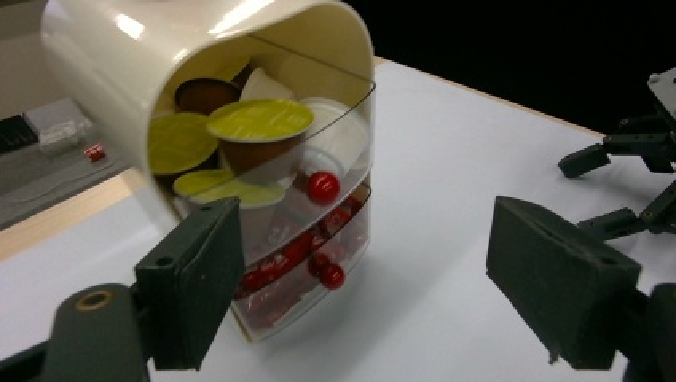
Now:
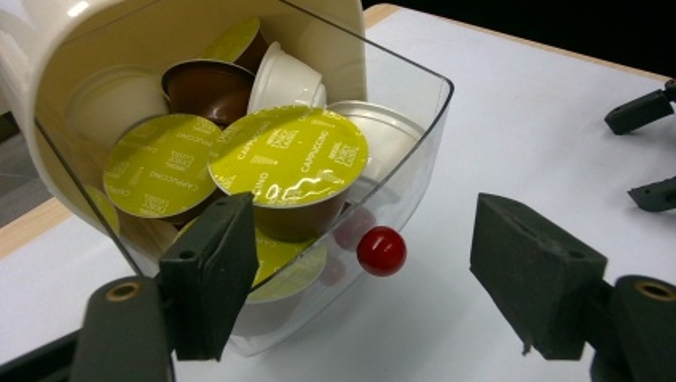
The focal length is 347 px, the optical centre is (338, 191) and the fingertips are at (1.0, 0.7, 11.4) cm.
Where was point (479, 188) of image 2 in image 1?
[454, 214]
